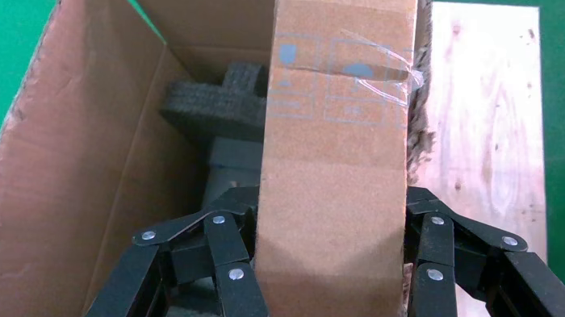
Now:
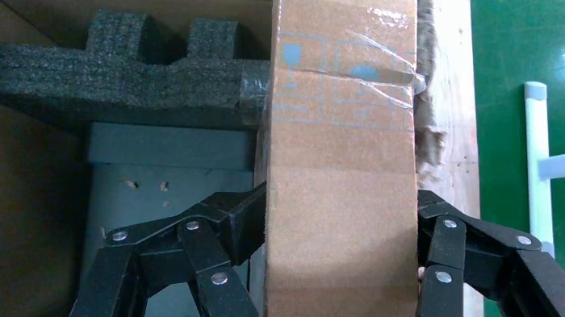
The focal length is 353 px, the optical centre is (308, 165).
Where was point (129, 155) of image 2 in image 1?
[236, 161]
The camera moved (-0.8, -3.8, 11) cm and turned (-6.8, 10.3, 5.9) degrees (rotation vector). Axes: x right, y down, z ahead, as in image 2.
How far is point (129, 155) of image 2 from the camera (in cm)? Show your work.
Same point in image 1: (236, 161)
Lens distortion: small
Without the rotation = (236, 161) rotated by (6.8, -10.3, -5.9) degrees = (164, 129)
Disparity in x = 164 − 129 = 35 px
Pixels from centre = 164 − 308 = -144 px
Depth = (focal length × move right − pixels from centre × move ahead) / disparity = (353 × (-0.8) − (-144) × 11) / 35 = (-282.4 − (-1584)) / 35 = 1301.6 / 35 = 37.2 cm
